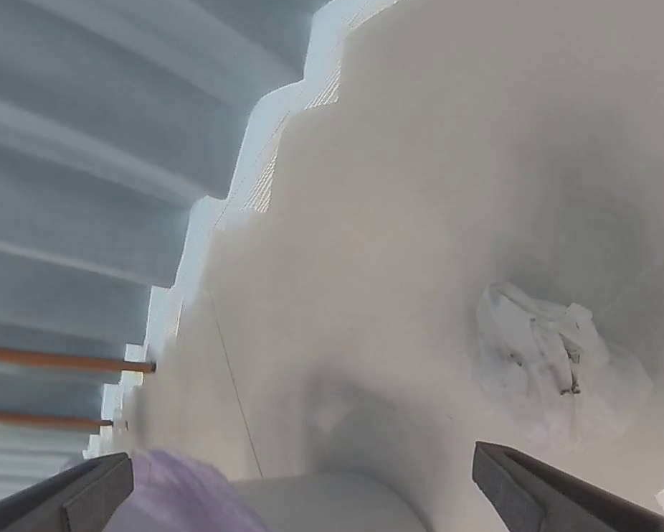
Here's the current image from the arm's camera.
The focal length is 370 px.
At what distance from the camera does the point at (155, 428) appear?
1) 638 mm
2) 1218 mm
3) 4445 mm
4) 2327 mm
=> 1
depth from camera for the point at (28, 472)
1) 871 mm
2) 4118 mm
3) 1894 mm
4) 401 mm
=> 1
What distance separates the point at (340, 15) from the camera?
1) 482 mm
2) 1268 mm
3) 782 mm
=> 1
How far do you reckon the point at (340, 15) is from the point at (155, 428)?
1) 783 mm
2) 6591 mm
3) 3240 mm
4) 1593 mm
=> 1
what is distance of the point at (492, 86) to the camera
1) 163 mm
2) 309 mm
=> 2
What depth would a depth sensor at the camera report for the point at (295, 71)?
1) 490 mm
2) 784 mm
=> 1
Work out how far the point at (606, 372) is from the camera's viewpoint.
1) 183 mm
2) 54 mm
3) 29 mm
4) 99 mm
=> 1
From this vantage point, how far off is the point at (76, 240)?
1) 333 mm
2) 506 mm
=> 2
